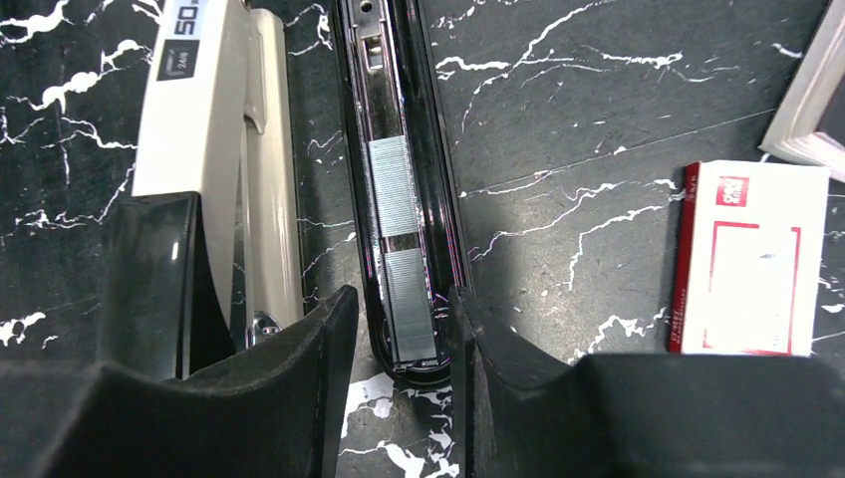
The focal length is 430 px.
Looking through the camera, the black channel is about 141 millimeters away.
Seen from the camera, the staples lie at a depth of 139 millimeters.
With the gripper as reference, the white-and-red box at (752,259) sits to the right.
Lining my fingers up with the black channel takes a sideways move of 4 millimeters left.
